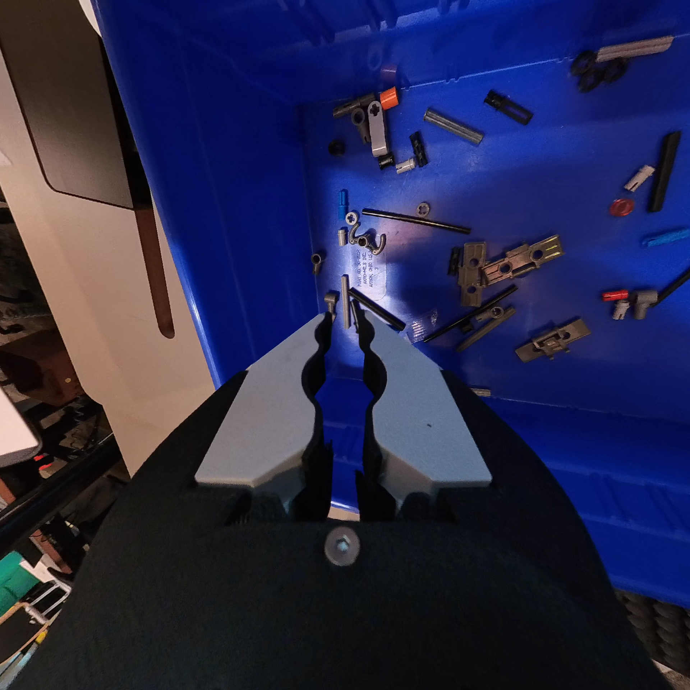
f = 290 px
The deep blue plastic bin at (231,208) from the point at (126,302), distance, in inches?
The distance is about 9.0 inches.
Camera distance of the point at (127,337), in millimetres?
The depth is 314 millimetres.
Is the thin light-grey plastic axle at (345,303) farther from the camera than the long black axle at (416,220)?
yes
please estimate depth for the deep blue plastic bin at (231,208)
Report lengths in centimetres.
Maybe 13.3 centimetres.
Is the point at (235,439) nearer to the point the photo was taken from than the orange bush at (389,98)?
yes
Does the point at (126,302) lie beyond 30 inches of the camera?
no
